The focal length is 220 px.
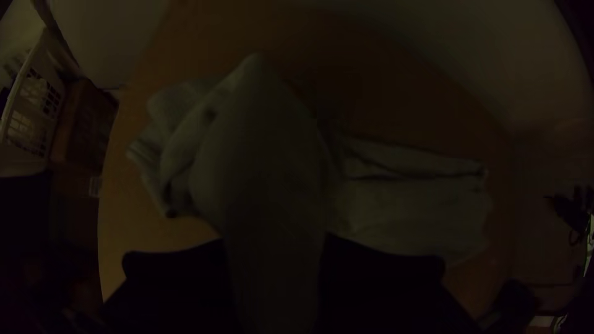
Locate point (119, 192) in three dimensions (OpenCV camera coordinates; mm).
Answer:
(-180, 26, 184)

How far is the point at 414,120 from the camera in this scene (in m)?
0.295

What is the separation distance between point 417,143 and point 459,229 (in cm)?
16.9

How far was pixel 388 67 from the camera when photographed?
1.012 feet

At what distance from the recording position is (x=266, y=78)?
13.5 cm

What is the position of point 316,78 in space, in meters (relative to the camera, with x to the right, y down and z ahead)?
(0.044, -0.121, 0.266)

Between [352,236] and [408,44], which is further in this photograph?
[408,44]

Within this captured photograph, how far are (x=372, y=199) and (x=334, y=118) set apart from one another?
0.114 meters

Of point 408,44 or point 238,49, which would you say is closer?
point 238,49

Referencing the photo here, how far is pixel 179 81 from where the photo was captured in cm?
22.5

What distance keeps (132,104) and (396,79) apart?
15.68 inches

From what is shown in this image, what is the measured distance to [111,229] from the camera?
0.172 metres

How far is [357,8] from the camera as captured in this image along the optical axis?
0.969ft

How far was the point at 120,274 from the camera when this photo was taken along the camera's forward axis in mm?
164

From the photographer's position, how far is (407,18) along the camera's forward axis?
28.7cm

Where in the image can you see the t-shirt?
(266, 167)

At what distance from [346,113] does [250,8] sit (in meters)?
0.235

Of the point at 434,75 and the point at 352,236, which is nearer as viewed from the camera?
the point at 352,236
